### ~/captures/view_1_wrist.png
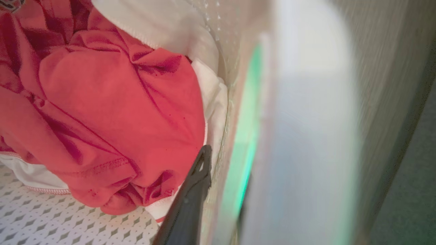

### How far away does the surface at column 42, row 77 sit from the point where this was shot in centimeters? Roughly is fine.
13

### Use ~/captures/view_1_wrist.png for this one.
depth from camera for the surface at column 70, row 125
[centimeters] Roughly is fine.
13

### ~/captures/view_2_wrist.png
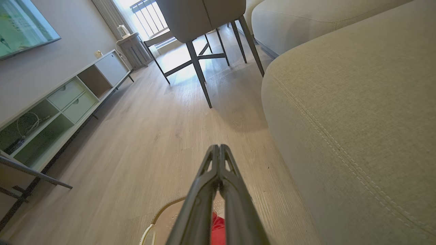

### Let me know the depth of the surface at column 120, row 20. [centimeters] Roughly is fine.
308

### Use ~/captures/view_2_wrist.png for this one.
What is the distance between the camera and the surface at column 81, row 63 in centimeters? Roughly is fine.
224

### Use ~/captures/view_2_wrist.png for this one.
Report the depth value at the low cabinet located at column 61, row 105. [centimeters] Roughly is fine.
144

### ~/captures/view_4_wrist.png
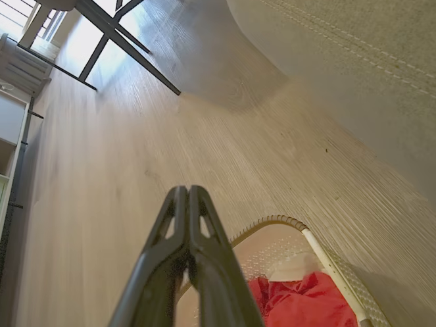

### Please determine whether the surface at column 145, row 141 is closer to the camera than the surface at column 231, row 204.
no

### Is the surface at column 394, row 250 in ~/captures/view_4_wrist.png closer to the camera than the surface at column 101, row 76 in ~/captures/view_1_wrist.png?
no

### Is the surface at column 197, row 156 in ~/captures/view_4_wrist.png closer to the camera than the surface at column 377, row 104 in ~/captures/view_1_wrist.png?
no

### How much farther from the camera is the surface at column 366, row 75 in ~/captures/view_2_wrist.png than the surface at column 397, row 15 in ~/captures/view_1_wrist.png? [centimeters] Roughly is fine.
11

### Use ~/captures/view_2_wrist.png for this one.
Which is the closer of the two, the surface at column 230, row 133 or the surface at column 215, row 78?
surface at column 230, row 133

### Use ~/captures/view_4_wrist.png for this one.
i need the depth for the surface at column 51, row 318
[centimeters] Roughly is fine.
118

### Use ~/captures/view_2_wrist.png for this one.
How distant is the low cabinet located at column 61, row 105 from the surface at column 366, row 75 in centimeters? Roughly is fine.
200

